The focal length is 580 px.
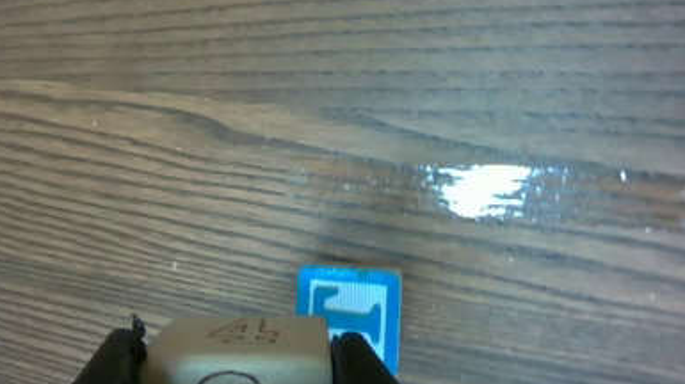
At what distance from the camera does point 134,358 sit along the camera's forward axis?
0.082m

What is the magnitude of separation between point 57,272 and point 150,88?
81 mm

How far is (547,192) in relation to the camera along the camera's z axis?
19.9cm

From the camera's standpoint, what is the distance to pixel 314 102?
208mm

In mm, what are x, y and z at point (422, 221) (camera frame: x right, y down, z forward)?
(26, 10, 202)

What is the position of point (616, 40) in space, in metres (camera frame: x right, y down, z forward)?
(0.088, -0.050, 0.199)

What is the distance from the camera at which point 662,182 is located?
0.641 feet

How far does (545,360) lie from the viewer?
0.195 metres

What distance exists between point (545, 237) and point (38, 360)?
18.9 cm

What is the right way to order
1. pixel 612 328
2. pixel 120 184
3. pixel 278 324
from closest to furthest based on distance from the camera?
pixel 278 324 < pixel 612 328 < pixel 120 184

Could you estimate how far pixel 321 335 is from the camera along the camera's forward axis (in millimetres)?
94

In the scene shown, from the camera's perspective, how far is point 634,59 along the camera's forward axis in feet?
0.651

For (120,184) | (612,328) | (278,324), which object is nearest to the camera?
(278,324)

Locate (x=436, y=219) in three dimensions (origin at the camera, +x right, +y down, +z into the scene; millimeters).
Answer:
(31, 9, 201)

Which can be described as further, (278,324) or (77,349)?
(77,349)

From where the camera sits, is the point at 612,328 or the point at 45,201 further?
the point at 45,201

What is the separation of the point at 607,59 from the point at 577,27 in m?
0.014

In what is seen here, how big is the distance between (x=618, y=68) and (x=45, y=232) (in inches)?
8.44

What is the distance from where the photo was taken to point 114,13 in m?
0.220

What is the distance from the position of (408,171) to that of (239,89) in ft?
0.225

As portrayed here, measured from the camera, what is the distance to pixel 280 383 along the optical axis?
8.4 cm

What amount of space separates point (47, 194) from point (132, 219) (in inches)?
1.55
